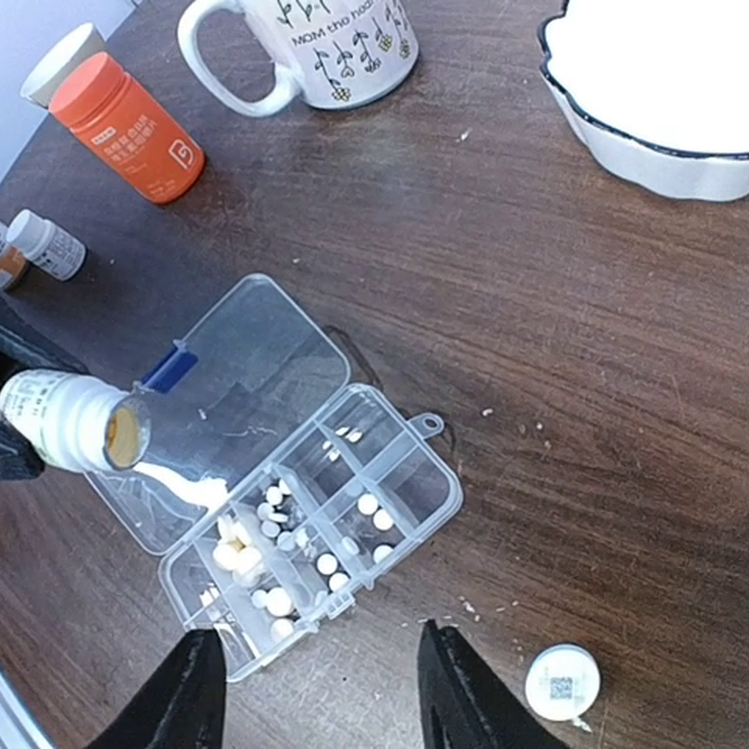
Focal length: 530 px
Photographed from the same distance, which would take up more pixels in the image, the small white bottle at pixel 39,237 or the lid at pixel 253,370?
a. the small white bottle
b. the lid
b. the lid
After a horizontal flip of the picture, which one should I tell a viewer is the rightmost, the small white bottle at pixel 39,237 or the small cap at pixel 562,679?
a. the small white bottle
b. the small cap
a. the small white bottle
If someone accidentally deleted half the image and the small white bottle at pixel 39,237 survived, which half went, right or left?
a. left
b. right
b. right
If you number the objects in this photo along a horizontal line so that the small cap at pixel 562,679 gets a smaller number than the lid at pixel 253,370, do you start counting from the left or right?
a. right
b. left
a. right
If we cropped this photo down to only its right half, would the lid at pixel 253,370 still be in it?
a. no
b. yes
a. no
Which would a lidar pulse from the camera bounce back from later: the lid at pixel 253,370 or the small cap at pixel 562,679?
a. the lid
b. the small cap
a. the lid
